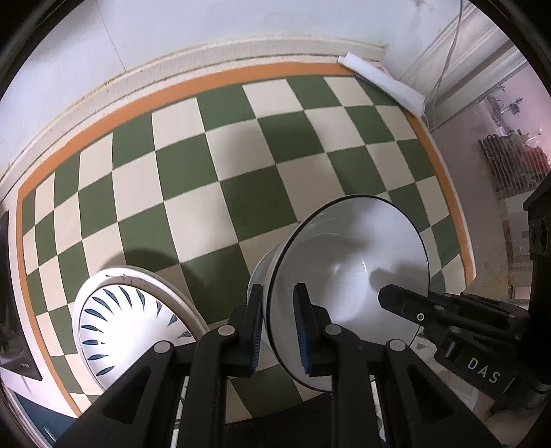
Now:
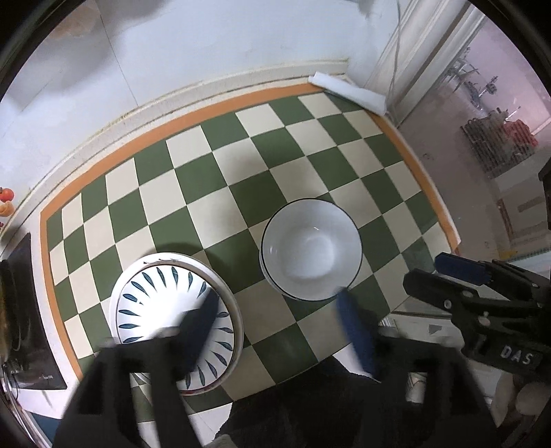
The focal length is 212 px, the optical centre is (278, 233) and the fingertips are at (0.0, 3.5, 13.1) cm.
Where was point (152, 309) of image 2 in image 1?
[118, 327]
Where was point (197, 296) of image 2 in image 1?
[167, 325]
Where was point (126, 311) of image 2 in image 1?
[89, 326]
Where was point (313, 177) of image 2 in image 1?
[331, 183]
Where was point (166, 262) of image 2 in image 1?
[130, 280]
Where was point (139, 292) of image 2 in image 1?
[102, 307]
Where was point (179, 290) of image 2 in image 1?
[147, 313]
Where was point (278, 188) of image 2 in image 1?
[284, 192]
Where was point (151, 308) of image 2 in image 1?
[116, 326]
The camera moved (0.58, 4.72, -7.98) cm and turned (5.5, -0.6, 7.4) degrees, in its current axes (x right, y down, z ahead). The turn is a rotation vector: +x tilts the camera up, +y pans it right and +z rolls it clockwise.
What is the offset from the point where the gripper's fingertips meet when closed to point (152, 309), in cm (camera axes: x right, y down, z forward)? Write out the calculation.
Same point in image 1: (118, 327)
Lens distortion: too large to triangulate
Depth by eye ≈ 25.3 cm
Right of the camera ≈ -18.2 cm
Down from the camera ≈ 11.0 cm
Offset = (right, down, depth) - fingertips = (-18.2, 11.0, 25.3) - (0.0, 3.5, 13.1) = (-18.2, 7.5, 12.2) cm
Between the fingers? no
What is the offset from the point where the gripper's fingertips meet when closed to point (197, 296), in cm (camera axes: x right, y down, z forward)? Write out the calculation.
Same point in image 1: (167, 325)
Lens distortion: too large to triangulate
Depth by eye ≈ 26.4 cm
Right of the camera ≈ -10.9 cm
Down from the camera ≈ 8.6 cm
Offset = (right, down, depth) - fingertips = (-10.9, 8.6, 26.4) - (0.0, 3.5, 13.1) = (-10.9, 5.1, 13.3) cm
Between the fingers? no
